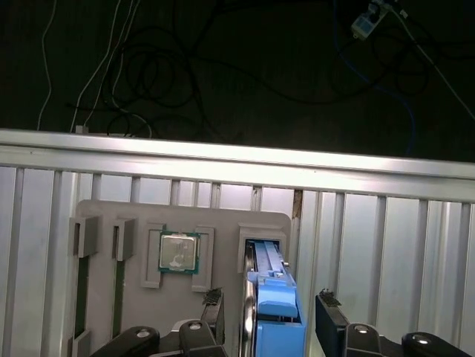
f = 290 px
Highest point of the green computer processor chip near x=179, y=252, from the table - 2.0 centimeters
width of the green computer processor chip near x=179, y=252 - 3.5 centimeters
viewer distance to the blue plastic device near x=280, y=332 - 12.4 centimeters
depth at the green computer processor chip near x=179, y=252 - 26.5 centimeters
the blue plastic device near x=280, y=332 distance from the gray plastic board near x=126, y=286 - 20.3 centimeters
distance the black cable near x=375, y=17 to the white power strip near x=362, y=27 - 5.6 centimeters
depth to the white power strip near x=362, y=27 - 108.6 centimeters
